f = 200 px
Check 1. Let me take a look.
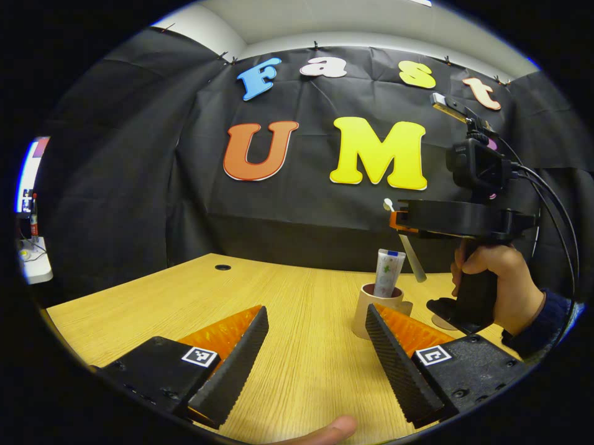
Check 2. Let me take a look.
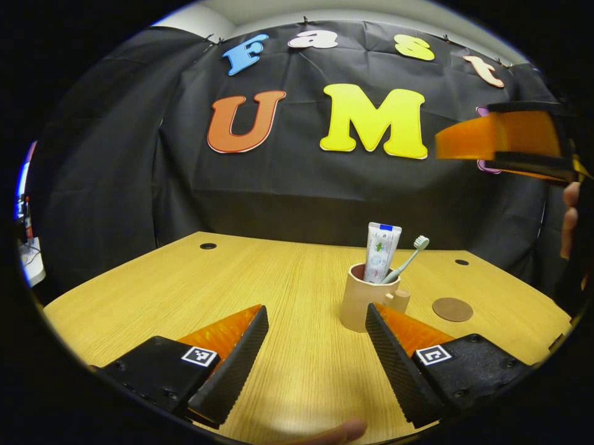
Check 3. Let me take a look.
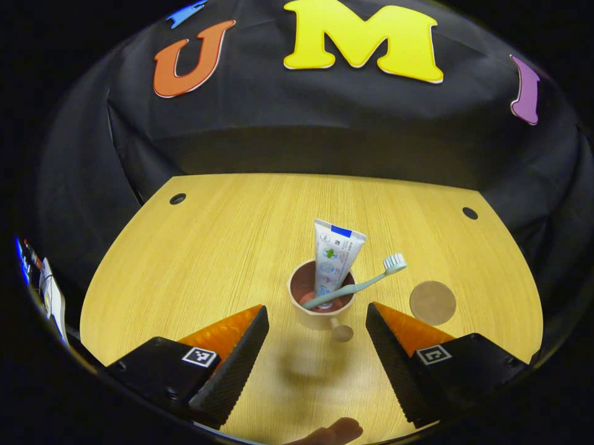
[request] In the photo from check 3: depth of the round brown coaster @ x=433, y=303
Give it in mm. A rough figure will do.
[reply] Maybe 232 mm.
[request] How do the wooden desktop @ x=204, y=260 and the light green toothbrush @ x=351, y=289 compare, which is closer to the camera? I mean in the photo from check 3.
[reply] The light green toothbrush is nearer the lens.
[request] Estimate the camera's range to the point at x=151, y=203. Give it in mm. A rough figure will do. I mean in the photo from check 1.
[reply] Maybe 631 mm.
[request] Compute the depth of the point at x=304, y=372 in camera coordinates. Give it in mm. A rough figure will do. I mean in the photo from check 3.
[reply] It's 184 mm away.
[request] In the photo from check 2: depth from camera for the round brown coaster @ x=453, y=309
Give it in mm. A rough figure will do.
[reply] Estimated at 235 mm.
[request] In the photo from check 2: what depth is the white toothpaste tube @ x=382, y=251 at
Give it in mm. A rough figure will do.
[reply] 238 mm, roughly.
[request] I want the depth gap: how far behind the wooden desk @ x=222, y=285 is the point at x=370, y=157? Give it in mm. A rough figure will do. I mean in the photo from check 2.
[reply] I'd say 221 mm.
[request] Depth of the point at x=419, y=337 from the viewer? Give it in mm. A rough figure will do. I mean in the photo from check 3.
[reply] Around 79 mm.
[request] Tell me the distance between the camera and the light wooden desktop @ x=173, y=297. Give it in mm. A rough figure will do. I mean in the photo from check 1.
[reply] 323 mm from the camera.
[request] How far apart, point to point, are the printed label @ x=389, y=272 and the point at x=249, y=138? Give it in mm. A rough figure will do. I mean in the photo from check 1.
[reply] It comes to 721 mm.
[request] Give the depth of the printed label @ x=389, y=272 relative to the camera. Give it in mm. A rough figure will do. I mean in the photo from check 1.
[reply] The printed label @ x=389, y=272 sits about 285 mm away.
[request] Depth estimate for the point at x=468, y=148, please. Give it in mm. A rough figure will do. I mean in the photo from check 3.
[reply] 333 mm, roughly.
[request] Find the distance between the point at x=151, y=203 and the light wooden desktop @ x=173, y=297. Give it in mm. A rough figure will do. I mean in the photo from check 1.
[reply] The distance is about 516 mm.
